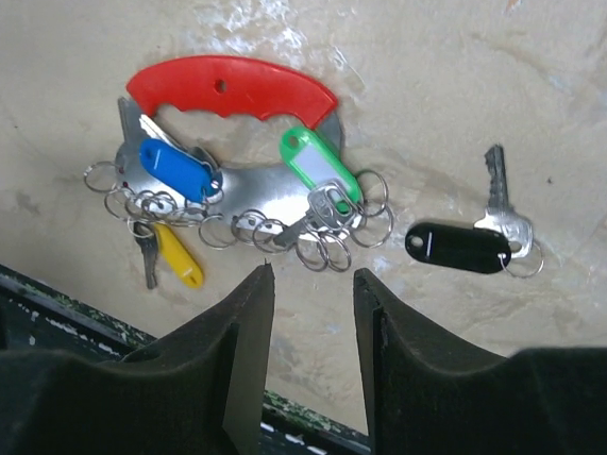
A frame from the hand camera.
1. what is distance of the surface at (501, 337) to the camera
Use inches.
about 8.1 in
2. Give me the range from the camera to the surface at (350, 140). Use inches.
about 7.9 in
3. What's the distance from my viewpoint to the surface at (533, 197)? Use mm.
about 178 mm
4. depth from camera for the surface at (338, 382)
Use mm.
about 258 mm
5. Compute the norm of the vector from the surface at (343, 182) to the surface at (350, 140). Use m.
about 0.020 m
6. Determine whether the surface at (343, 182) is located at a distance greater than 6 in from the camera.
yep
